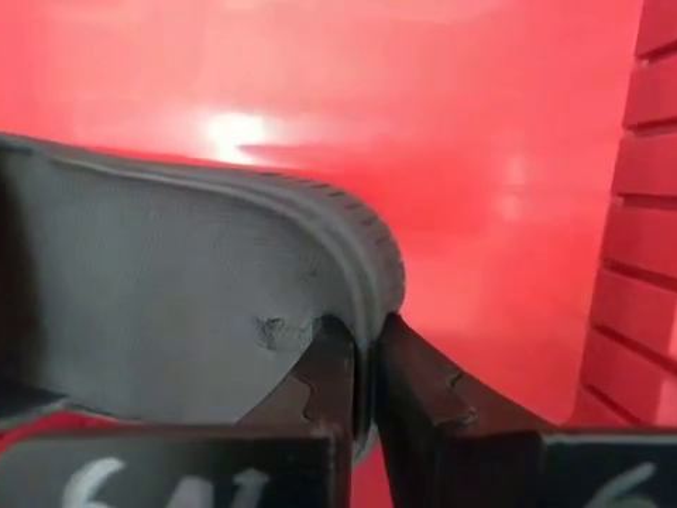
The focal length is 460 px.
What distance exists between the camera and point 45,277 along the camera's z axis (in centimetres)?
17.1

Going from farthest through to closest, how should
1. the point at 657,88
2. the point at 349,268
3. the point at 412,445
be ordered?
the point at 657,88, the point at 349,268, the point at 412,445

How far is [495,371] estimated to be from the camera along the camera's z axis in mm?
239

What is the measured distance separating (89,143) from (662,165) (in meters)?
0.268

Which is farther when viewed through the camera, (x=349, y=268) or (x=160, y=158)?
(x=160, y=158)

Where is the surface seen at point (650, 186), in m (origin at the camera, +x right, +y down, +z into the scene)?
(0.136, -0.029, 0.202)

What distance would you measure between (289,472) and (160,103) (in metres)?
0.229

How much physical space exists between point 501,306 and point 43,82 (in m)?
0.259

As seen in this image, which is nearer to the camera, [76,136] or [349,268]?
[349,268]

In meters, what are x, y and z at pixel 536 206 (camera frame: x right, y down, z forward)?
(0.095, -0.023, 0.222)

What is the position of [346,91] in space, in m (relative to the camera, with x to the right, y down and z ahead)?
(0.004, -0.078, 0.220)

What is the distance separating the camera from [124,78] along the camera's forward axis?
22.4cm

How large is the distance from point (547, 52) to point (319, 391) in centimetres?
20.7

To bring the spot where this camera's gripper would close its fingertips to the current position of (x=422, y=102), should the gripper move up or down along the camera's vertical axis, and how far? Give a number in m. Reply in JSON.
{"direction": "up", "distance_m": 0.092}

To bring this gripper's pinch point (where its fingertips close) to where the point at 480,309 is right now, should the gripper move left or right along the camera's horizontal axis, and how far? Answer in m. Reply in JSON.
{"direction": "right", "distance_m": 0.064}

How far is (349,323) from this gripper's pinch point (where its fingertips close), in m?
0.013

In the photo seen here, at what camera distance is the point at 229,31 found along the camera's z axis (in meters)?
0.218

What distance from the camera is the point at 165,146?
0.751 feet

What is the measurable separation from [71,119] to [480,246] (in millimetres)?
216

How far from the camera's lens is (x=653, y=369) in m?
0.198

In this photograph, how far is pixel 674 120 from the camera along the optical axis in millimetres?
195

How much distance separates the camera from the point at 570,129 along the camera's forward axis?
0.710 feet

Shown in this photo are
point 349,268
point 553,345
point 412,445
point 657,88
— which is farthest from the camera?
point 553,345

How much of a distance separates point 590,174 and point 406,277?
10.0cm

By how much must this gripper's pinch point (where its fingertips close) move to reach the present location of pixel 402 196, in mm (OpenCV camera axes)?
(25, -48, 117)

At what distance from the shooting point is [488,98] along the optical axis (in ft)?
0.706
